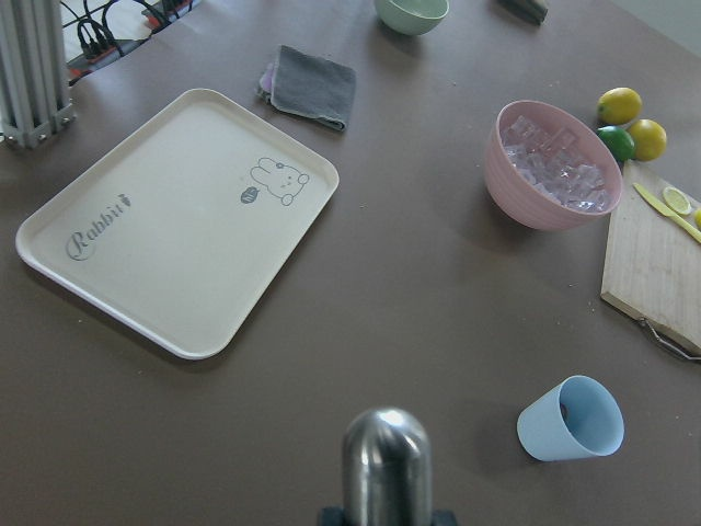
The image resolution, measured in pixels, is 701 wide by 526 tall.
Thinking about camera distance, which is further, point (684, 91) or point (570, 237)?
point (684, 91)

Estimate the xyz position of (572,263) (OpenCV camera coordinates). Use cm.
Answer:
(32.0, -0.3, 73.7)

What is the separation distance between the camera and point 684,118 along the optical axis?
115.6cm

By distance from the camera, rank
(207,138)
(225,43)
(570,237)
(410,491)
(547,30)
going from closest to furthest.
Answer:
(410,491) → (207,138) → (225,43) → (570,237) → (547,30)

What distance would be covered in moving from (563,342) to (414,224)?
244 mm

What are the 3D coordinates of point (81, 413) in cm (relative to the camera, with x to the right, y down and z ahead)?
(-21.8, 12.0, 41.2)

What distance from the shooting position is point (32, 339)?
42.3 centimetres

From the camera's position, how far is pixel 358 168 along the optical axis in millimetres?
679

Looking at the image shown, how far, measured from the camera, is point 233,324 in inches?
19.53

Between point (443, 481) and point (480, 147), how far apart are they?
512mm

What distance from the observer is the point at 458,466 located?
0.511m

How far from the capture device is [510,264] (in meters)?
0.691

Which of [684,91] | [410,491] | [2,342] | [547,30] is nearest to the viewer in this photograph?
[410,491]

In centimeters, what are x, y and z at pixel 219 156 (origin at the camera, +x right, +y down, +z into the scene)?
(-15.4, -12.9, 59.8)

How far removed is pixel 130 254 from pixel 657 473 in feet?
2.112

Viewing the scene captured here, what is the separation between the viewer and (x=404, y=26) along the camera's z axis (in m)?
0.833

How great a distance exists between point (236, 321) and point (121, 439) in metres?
0.143

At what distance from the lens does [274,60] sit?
0.724 meters

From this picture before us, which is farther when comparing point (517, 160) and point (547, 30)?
point (547, 30)

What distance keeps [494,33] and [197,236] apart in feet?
2.589

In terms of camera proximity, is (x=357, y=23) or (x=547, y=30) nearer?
(x=357, y=23)

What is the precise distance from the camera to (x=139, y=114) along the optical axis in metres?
0.585

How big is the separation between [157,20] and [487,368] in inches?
24.28
